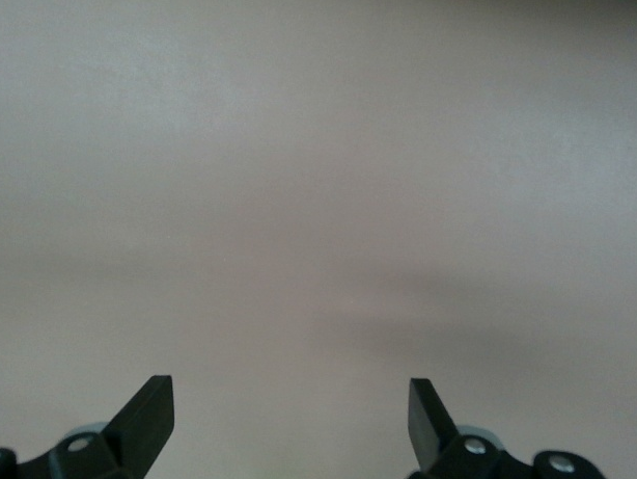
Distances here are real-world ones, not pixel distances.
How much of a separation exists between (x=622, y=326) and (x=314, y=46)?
602 millimetres

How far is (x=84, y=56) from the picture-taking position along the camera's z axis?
52.5 centimetres

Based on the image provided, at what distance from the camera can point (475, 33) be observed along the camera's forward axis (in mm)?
518

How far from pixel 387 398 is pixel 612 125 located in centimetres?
50.2

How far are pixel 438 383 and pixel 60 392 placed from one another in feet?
1.902

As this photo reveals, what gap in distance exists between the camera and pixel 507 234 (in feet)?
1.857

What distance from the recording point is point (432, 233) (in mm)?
566

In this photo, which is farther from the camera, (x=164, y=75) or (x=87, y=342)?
(x=87, y=342)

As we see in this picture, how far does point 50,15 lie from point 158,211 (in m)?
0.281

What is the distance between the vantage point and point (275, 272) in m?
0.578

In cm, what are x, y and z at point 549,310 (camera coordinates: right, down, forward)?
(34.2, 10.4, 58.6)

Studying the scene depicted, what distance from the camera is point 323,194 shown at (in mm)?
557

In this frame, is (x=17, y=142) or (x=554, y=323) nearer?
(x=17, y=142)

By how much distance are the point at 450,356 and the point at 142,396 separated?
0.549 meters

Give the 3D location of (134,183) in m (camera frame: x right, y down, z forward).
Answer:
(-0.255, -0.077, 0.556)

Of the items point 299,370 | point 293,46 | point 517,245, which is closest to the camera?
point 293,46

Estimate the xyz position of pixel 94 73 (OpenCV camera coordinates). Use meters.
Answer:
(-0.295, -0.219, 0.529)

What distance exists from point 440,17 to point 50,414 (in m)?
0.809

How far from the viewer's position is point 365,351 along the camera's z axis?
0.600 m

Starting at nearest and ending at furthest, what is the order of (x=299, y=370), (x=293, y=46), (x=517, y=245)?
(x=293, y=46) → (x=517, y=245) → (x=299, y=370)

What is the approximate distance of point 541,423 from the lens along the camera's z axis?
2.033 feet

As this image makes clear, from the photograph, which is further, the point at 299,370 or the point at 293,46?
the point at 299,370

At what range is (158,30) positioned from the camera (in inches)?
20.44
